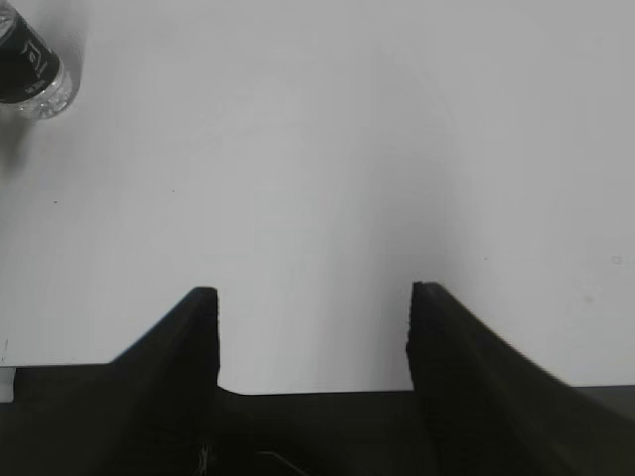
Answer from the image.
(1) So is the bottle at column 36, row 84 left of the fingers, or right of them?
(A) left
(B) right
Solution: (A)
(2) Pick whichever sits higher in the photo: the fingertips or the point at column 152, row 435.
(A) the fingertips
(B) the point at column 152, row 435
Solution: (A)
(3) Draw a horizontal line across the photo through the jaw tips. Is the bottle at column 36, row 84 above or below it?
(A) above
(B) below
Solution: (A)
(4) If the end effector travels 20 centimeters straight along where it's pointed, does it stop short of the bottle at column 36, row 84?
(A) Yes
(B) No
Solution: (A)
